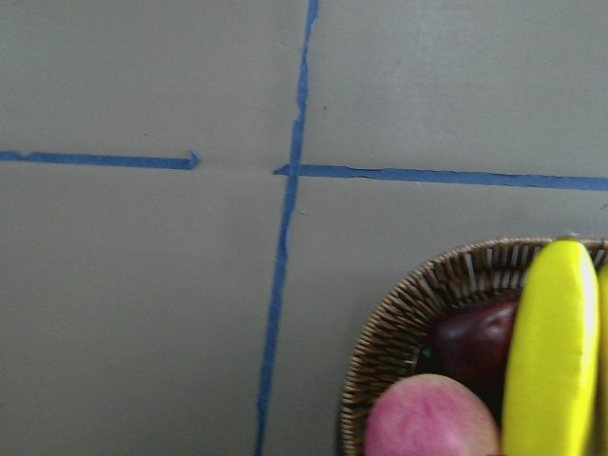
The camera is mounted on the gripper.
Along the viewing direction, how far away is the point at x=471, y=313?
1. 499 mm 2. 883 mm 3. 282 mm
3
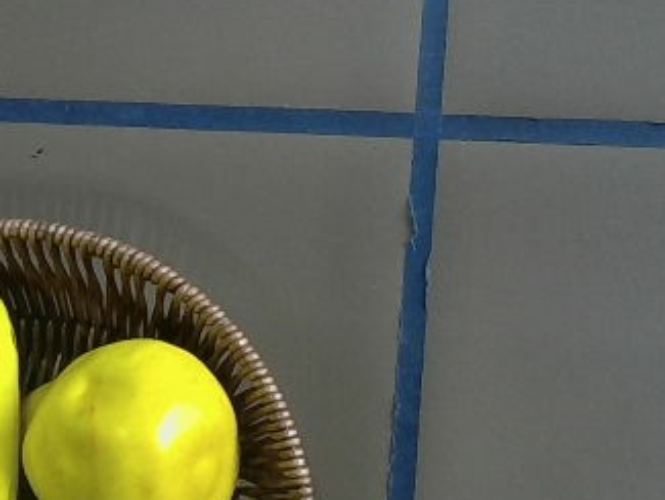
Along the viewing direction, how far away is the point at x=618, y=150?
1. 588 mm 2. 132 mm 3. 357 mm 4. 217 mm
3
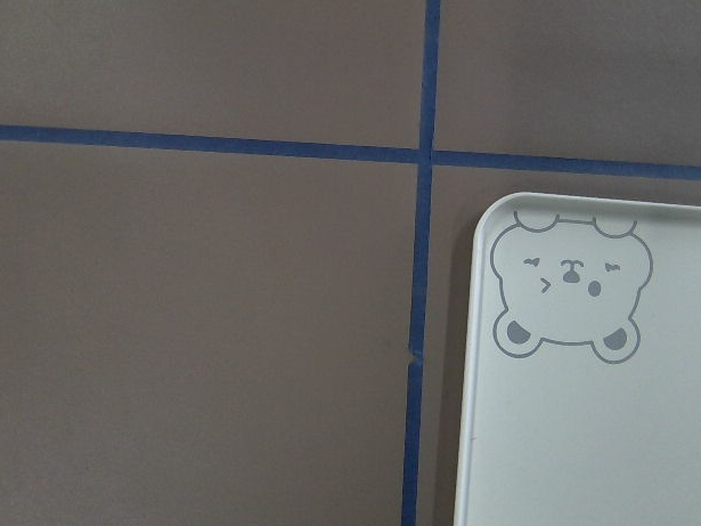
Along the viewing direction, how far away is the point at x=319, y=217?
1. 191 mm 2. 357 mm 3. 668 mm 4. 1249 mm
2
